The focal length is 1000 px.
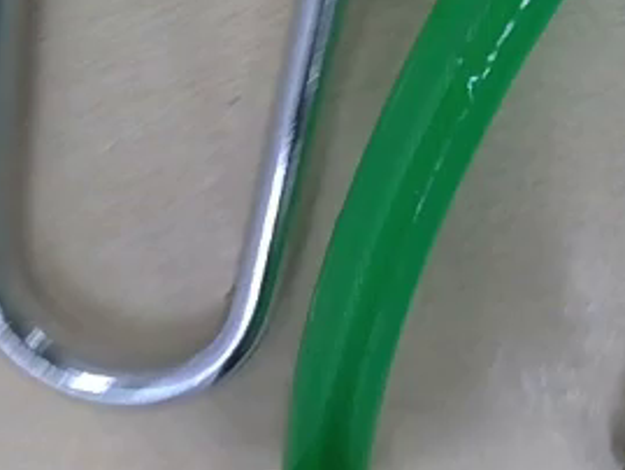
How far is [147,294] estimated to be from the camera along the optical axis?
0.15m

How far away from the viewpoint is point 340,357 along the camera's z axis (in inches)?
5.00

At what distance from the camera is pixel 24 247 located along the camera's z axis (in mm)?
150

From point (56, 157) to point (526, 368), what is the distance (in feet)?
0.24

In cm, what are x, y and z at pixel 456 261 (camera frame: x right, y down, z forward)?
(2.1, 0.4, 14.2)

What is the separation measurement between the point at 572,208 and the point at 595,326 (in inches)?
0.74

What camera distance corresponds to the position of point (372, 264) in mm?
123

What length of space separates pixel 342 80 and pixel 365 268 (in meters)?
0.03

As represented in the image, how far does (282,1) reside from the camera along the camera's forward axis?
132 millimetres

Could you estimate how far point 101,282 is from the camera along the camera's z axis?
0.494ft

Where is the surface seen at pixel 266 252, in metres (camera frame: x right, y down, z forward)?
(-0.006, 0.003, 0.140)

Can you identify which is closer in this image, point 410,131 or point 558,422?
point 410,131

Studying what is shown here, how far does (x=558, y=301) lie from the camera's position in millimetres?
142

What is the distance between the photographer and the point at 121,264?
0.15 metres

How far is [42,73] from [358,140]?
43 millimetres

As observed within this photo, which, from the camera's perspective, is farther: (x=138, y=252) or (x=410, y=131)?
(x=138, y=252)

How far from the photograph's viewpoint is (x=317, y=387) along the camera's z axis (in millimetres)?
129

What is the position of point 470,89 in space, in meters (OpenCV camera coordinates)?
(0.018, -0.016, 0.116)

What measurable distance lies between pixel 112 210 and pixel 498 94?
0.194 feet
